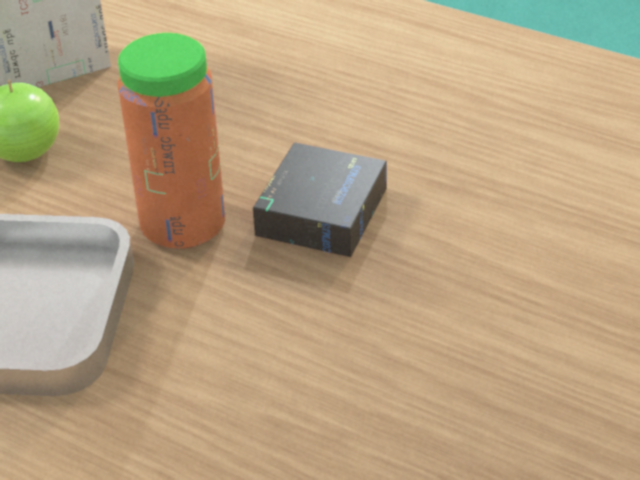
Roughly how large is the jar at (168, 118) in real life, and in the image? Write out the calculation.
Actual size ≈ 15.3 cm
Edge pixels: (160, 33), (181, 248)
Size in the image = √((181 − 160)² + (248 − 33)²) = 216 px
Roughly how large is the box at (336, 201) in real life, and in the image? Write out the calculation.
Actual size ≈ 8.1 cm
Edge pixels: (266, 186), (375, 210)
Size in the image = √((375 − 266)² + (210 − 186)²) = 112 px
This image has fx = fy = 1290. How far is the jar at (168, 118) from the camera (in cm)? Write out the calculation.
Distance = focal length × actual size / size in the image = 1290 × 15.3 / 216 = 91.4 cm
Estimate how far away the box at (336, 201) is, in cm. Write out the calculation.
Distance = focal length × actual size / size in the image = 1290 × 8.1 / 112 = 93.3 cm
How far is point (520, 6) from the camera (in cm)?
265.9
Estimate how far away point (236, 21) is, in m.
1.15
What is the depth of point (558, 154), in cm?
99.2
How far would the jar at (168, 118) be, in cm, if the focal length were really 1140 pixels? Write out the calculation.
Distance = focal length × actual size / size in the image = 1140 × 15.3 / 216 = 80.8 cm
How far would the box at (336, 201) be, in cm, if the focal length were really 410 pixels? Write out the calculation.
Distance = focal length × actual size / size in the image = 410 × 8.1 / 112 = 29.7 cm
